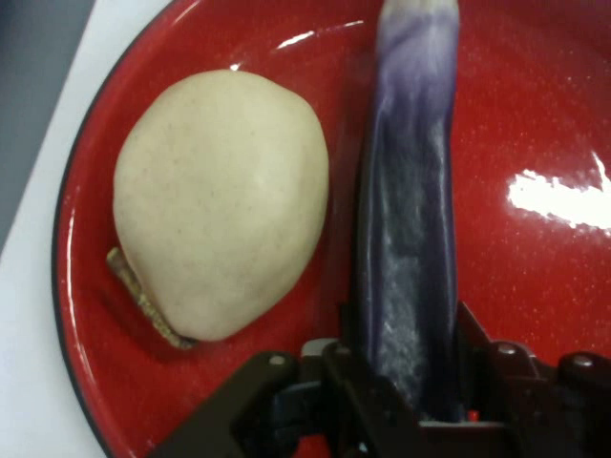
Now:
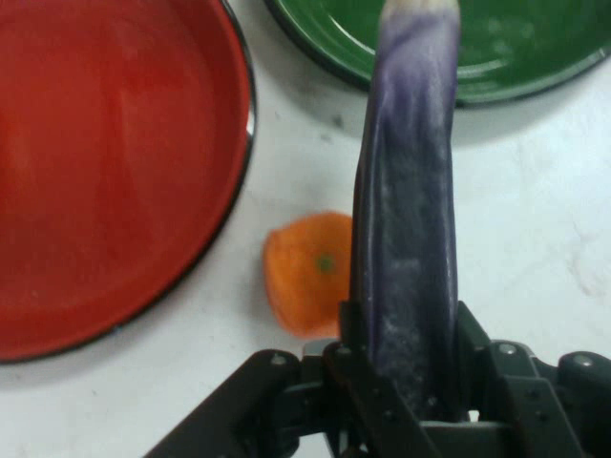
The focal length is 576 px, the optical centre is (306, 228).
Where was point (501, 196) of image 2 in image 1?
out of view
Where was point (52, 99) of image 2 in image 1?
hidden
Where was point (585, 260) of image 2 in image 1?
out of view
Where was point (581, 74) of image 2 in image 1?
out of view
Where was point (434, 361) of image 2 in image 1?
moved
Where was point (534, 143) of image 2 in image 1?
out of view
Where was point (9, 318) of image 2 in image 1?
out of view
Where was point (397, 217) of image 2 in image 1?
moved
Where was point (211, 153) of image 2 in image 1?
out of view
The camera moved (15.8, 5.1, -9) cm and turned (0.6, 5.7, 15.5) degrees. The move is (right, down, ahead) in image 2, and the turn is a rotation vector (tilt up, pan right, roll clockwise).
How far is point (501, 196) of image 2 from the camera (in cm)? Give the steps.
In image 1: out of view, so can't triangulate
Depth ≈ 30.4 cm
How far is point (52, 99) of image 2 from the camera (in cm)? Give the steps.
In image 1: hidden, so can't triangulate
Depth ≈ 32.2 cm
